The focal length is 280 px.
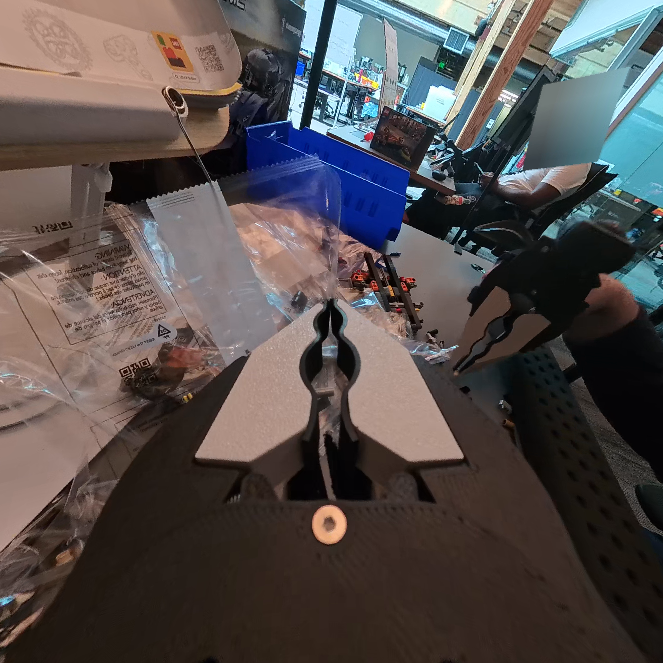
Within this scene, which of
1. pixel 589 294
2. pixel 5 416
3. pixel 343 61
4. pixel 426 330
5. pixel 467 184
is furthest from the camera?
pixel 343 61

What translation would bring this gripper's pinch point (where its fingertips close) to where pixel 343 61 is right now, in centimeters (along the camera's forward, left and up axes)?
(410.4, -18.2, 411.9)

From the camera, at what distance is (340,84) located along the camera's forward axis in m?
4.848

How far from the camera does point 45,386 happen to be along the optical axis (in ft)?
0.608

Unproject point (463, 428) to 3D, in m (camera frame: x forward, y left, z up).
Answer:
(0.071, -0.034, -0.024)

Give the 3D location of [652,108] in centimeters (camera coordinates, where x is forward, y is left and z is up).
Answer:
(296.7, -342.8, 237.8)

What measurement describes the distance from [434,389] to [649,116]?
5069 mm

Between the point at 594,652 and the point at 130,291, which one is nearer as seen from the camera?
the point at 594,652

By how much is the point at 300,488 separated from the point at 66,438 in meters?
0.151

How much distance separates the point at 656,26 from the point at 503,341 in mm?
5613

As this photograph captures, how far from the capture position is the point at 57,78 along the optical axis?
100mm

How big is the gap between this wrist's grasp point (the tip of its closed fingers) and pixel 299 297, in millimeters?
99

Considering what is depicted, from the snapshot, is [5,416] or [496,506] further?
[5,416]

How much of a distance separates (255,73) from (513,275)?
0.487 meters

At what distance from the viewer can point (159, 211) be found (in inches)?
4.87

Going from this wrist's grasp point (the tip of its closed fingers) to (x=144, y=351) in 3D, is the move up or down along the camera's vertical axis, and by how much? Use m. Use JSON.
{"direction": "down", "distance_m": 0.031}

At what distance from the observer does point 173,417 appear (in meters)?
0.074

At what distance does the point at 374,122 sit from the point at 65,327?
94.47 inches

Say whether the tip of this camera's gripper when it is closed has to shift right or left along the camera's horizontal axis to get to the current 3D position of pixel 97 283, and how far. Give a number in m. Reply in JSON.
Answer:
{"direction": "left", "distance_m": 0.196}

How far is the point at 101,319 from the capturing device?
22.1cm

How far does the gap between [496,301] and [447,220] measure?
1656mm

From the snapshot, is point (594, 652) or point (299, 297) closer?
point (594, 652)

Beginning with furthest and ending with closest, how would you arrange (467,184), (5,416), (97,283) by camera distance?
(467,184), (97,283), (5,416)

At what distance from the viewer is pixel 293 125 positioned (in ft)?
13.893

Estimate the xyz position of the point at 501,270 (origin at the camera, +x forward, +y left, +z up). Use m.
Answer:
(0.293, -0.179, 0.064)

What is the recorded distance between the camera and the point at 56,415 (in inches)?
7.04

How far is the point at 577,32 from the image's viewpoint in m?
4.194
